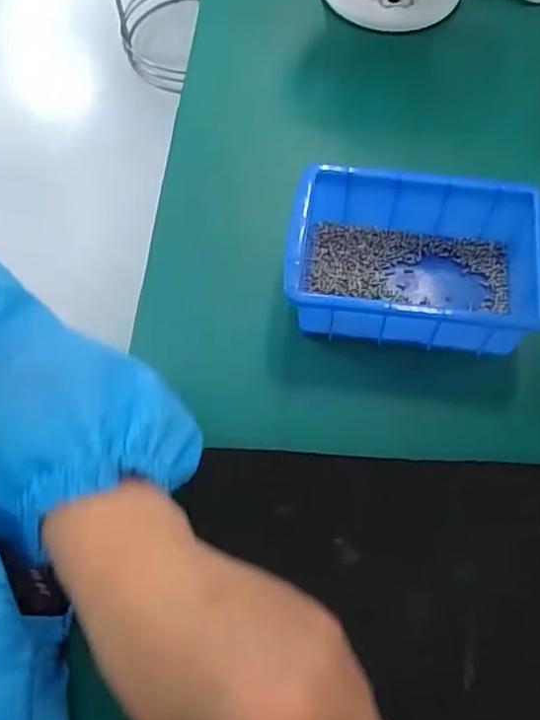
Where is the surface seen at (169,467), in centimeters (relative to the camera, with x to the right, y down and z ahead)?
(-4.5, 4.8, 27.3)

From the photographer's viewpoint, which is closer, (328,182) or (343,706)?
(343,706)

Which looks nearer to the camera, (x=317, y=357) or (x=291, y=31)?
(x=317, y=357)

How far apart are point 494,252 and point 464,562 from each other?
196 millimetres

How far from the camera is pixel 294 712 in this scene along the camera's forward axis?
0.616ft

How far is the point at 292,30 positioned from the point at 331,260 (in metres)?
0.252

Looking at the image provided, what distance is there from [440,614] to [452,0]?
0.468 meters

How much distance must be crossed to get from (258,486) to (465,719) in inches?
11.14

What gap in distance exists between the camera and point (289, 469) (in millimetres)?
334

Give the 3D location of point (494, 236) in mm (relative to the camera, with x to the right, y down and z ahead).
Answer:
(144, -79, 382)

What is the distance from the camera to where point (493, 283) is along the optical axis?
377mm

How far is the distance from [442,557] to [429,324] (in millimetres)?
123

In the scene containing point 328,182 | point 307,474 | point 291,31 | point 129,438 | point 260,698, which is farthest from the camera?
point 291,31

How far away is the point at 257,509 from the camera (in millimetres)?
325

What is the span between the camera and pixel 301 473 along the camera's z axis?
333 mm

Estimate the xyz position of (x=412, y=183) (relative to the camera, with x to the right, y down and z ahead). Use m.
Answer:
(0.085, -0.105, 0.357)

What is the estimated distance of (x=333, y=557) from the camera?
313 mm

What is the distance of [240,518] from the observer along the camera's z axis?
12.71 inches

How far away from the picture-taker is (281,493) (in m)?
0.328

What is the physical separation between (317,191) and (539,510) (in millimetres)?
223

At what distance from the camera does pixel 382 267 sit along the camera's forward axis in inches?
15.22

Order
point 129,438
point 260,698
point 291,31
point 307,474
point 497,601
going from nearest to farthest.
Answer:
point 260,698 → point 129,438 → point 497,601 → point 307,474 → point 291,31

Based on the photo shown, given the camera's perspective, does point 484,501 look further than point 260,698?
Yes
